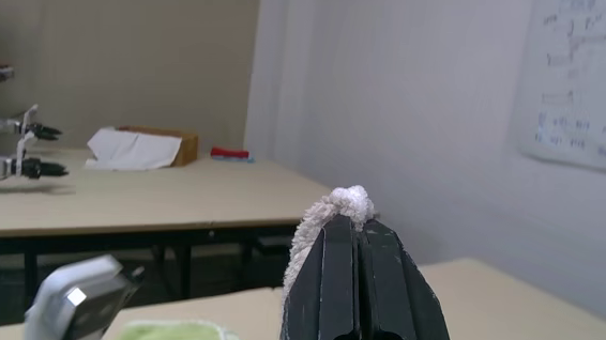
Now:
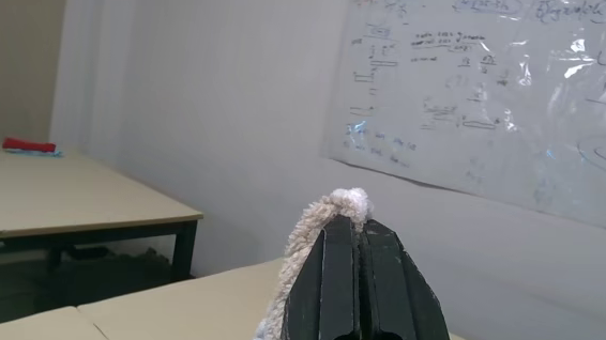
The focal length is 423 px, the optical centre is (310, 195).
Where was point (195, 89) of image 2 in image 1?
[369, 92]
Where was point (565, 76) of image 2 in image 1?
out of view
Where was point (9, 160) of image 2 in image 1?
[214, 166]
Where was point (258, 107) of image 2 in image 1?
[434, 104]
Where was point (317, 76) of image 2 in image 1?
[501, 65]
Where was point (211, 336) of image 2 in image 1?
hidden
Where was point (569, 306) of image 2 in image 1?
out of view
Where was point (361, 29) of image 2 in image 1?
[556, 4]
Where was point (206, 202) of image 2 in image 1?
[380, 203]
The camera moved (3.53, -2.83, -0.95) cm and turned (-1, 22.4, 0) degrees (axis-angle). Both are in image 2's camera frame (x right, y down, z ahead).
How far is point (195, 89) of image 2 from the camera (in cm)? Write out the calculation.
Same point in image 1: (369, 92)
Lens distortion: small
Without the rotation = (369, 92) rotated by (1, -22.4, 0) degrees = (201, 82)
Disparity in y = 82 - 89 = -7 px, too small to triangulate
Estimated depth ≈ 203.8 cm
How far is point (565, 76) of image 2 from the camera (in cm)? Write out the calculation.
Same point in image 1: out of view, so can't triangulate
Estimated depth ≈ 115.7 cm
